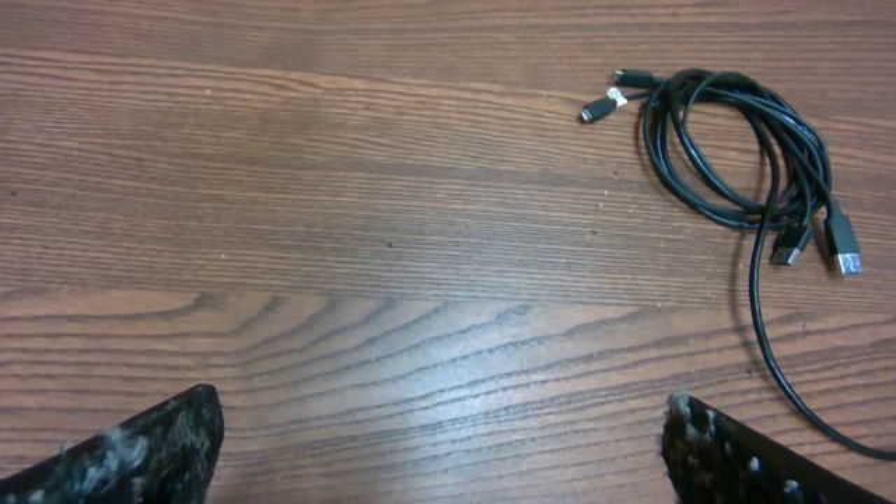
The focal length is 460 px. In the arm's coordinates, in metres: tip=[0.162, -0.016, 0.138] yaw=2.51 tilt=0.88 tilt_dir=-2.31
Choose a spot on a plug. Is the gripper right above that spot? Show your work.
Plug: pixel (794, 237)
Spot straight below the gripper: (408, 436)
Gap right in the image ≈ 0.248 m
Gap up in the image ≈ 0.122 m
Image right, in the arm's axes = (cos(yaw), sin(yaw)) = (cos(2.51), sin(2.51)) = (-0.807, 0.590)
Image up, in the arm's axes = (-sin(yaw), cos(yaw)) = (-0.590, -0.807)
Move = gap right × image right + gap up × image up = 0.248 × (-0.807, 0.590) + 0.122 × (-0.590, -0.807) = (-0.272, 0.048) m
Target = tip + move = (0.162, -0.016) + (-0.272, 0.048) = (-0.110, 0.032) m
Distance to move = √((-0.272)² + 0.048²) = 0.276 m
Lined up (within 0.02 m)? 0.276 ≥ 0.02, so no
